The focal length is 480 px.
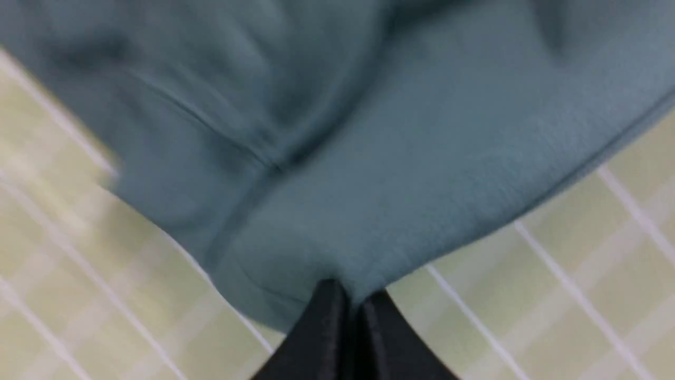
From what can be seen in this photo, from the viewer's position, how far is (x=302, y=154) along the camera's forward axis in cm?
24.0

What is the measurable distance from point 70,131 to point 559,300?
26.8 centimetres

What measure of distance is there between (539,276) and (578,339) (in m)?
0.04

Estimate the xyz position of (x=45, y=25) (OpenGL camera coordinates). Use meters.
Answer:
(-0.152, 0.088, -0.246)

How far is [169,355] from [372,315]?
0.21m

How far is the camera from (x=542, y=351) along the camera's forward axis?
0.803 feet

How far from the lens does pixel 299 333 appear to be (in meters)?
0.09

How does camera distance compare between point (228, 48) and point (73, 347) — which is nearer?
point (228, 48)

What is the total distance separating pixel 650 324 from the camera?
0.24 meters

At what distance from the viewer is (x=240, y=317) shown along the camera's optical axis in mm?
258

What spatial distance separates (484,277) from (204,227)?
14.6cm

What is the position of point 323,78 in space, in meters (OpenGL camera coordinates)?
(-0.008, 0.059, -0.238)

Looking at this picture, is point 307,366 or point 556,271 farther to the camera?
point 556,271

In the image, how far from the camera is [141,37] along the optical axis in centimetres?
24.7

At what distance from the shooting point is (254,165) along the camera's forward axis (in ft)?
0.81

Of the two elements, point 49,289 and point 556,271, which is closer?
point 556,271

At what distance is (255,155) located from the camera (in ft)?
0.81

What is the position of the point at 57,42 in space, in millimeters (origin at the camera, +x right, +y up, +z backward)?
(-146, 80, -248)

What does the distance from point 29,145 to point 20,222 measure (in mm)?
43

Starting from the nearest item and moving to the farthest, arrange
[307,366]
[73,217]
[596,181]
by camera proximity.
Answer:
1. [307,366]
2. [596,181]
3. [73,217]

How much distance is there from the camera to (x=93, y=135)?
0.25 m

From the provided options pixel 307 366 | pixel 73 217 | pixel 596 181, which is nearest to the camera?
pixel 307 366
